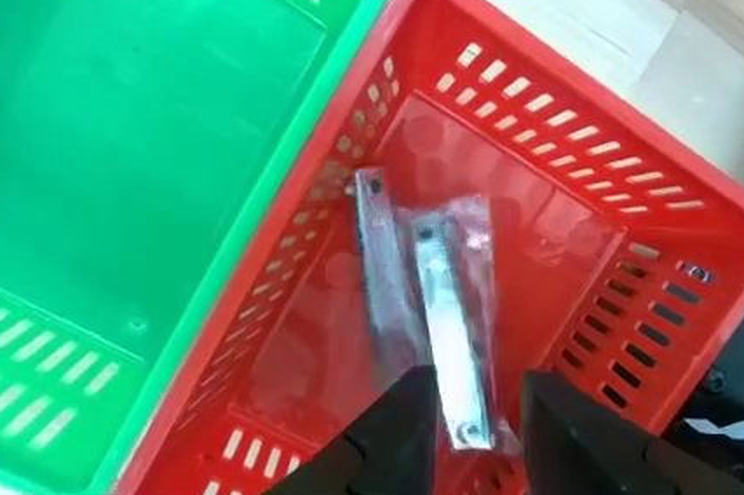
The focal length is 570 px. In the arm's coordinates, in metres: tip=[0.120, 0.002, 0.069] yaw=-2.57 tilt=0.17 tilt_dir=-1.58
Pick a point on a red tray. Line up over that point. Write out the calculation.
Red tray: pixel (640, 244)
Going straight down, the gripper lands at: (440, 305)
Error right in the picture ≈ 0.068 m
Error up in the picture ≈ 0.017 m
Picture right, in the arm's axes = (cos(yaw), sin(yaw)) = (cos(-2.57), sin(-2.57)) = (-0.841, -0.541)
Picture up, in the arm's axes = (-sin(yaw), cos(yaw)) = (0.541, -0.841)
Move = error right × picture right + error up × picture up = 0.068 × (-0.841, -0.541) + 0.017 × (0.541, -0.841) = (-0.048, -0.051) m
Goal = tip + move = (0.120, 0.002) + (-0.048, -0.051) = (0.072, -0.049) m
Length of the move = √((-0.048)² + (-0.051)²) = 0.070 m
Lined up already (within 0.02 m)? 0.070 ≥ 0.02, so no
